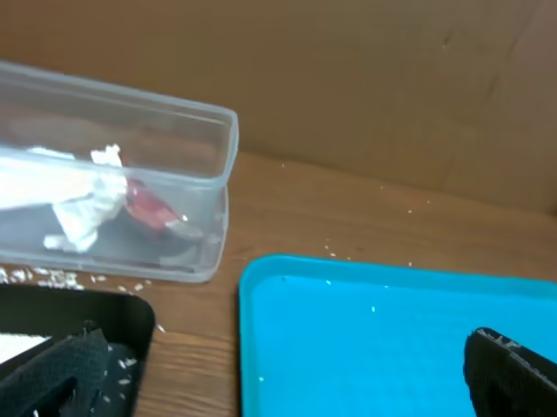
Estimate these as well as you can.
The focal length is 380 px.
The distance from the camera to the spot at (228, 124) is 17 inches.
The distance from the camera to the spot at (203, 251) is 13 inches.
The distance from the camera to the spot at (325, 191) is 22 inches.
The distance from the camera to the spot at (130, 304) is 10 inches.
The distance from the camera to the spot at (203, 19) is 20 inches.
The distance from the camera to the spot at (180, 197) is 12 inches.
